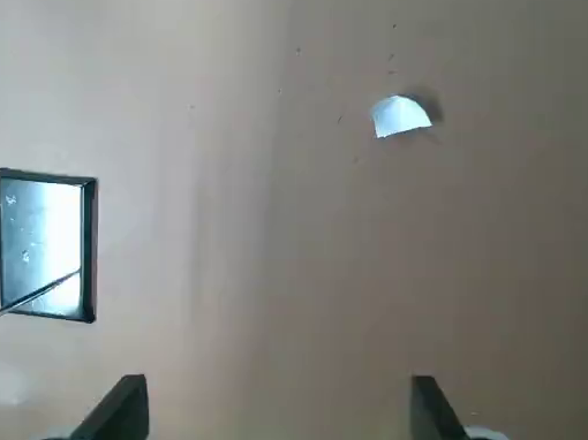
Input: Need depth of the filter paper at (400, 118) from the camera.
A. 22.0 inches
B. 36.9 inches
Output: A
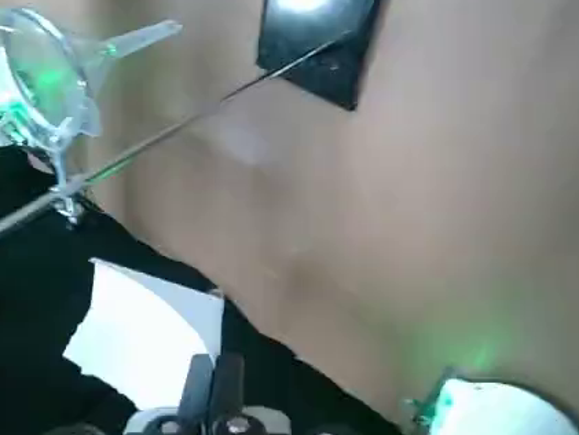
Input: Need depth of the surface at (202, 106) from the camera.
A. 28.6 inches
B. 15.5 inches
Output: A
